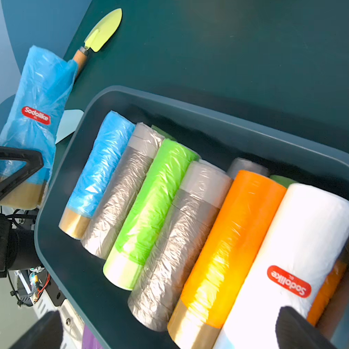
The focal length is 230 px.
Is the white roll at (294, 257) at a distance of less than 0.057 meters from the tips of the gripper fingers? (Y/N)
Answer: N
